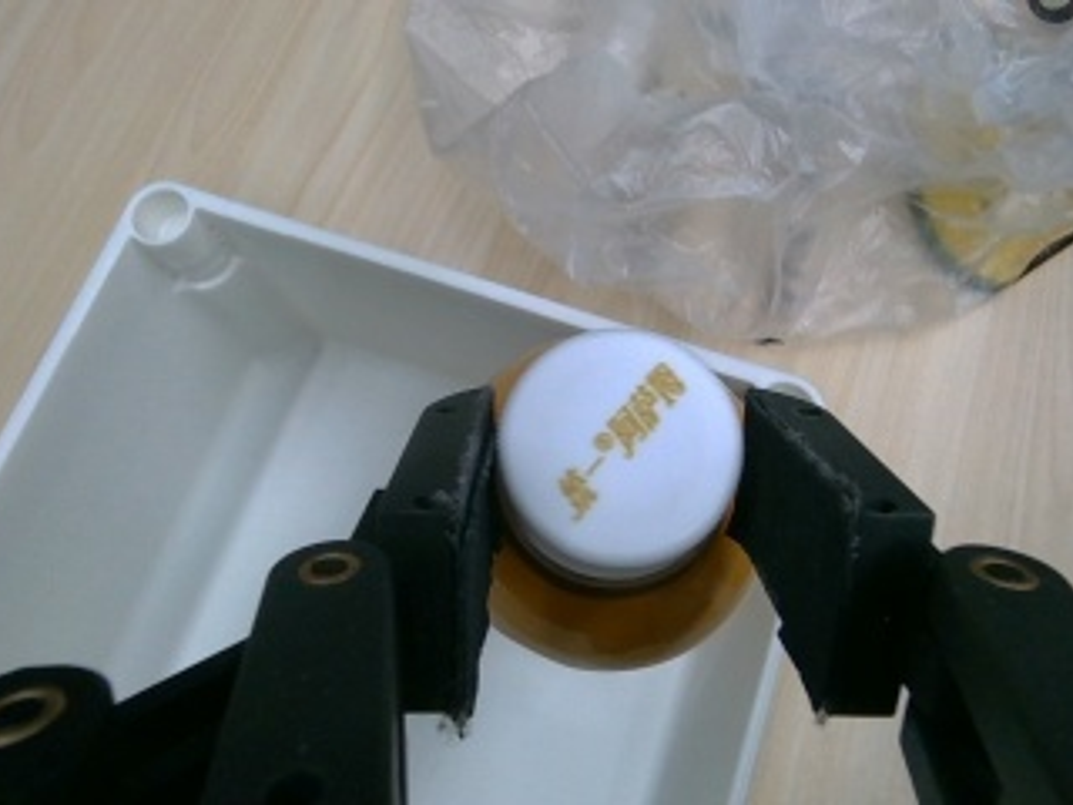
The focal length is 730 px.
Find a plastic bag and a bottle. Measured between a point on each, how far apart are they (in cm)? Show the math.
Plastic bag: at (806, 166), depth ≈ 22.3 cm
Bottle: at (622, 595), depth ≈ 9.8 cm
Difference across the image ≈ 12.0 cm
Depth difference = 22.3 - 9.8 = 12.5 cm
Straight-line distance = √(difference across the image² + depth difference²) = √(12.0² + 12.5²) = 17.3 cm
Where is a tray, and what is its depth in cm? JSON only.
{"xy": [263, 343], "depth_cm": 25.7}
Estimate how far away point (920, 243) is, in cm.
26.2
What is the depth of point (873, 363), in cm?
26.2
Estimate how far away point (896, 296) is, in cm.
26.0
